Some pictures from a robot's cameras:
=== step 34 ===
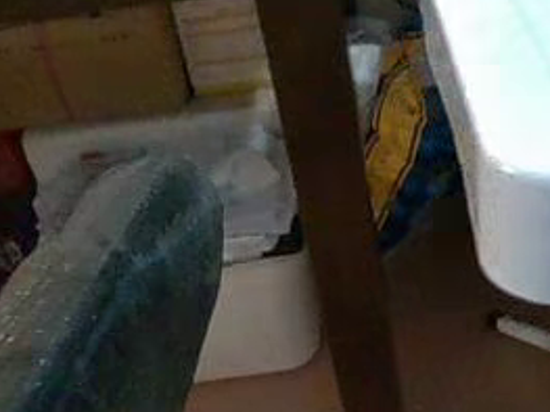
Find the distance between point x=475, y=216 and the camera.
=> approximately 0.23 m
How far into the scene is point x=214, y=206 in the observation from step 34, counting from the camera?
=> approximately 0.10 m
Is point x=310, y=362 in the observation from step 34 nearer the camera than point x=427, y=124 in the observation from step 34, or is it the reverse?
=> point x=427, y=124 in the observation from step 34
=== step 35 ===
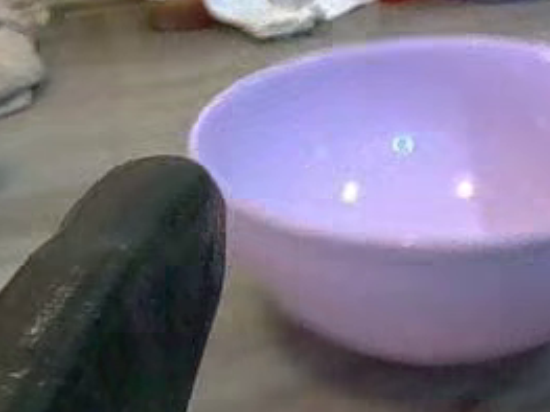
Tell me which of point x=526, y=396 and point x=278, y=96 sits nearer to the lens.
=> point x=526, y=396
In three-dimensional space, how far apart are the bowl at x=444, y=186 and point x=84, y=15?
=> approximately 0.40 m
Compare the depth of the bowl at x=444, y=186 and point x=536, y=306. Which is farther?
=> the bowl at x=444, y=186
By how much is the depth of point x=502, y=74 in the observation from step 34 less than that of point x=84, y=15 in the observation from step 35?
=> 0.36 m
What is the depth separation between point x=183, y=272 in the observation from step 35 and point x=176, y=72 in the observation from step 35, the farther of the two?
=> approximately 0.41 m
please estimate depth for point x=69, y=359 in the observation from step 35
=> approximately 0.07 m
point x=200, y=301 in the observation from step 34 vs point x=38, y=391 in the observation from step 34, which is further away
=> point x=200, y=301 in the observation from step 34
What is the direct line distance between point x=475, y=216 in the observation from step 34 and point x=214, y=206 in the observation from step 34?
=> approximately 0.14 m
